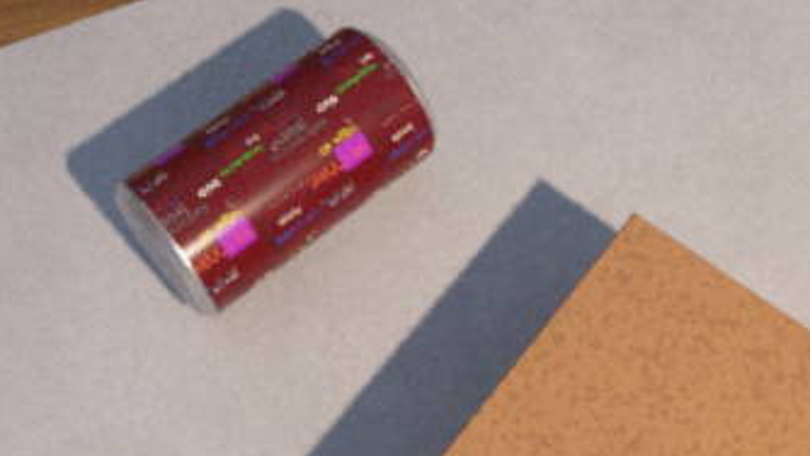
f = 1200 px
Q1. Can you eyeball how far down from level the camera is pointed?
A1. About 65°

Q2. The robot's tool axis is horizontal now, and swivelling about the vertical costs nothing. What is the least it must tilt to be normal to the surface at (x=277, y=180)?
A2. About 59°

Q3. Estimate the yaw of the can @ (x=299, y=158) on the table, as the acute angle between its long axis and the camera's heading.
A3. About 50°

